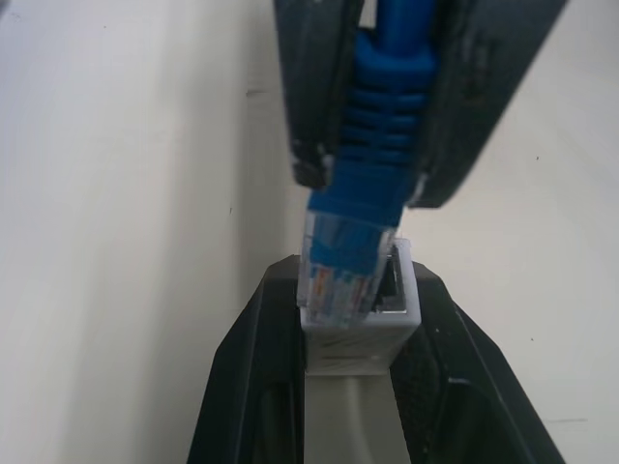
Operator: How long would a straight line from the surface at x=67, y=389 to the white coupler located at x=359, y=318 be?
Robot: roughly 7.9 centimeters
Operator: quick check: the surface at x=85, y=323 or the white coupler located at x=359, y=318 closer to cam?
Robot: The white coupler located at x=359, y=318 is closest.
Operator: how far between the surface at x=162, y=420 and the surface at x=219, y=300
Robot: Approximately 3.1 centimeters.
Operator: how about the surface at x=67, y=389, is it farther than 20 centimeters from the camera
Robot: no
